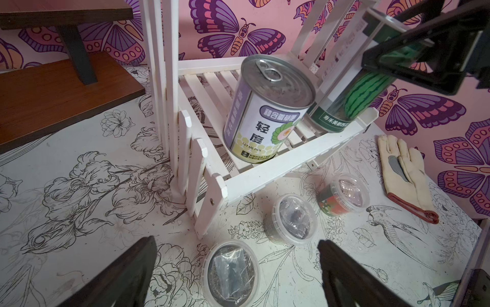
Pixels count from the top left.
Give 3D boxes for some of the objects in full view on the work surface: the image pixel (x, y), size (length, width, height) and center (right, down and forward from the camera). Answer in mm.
small clear plastic container: [346, 193]; [67, 64, 67]; [185, 80, 348] mm

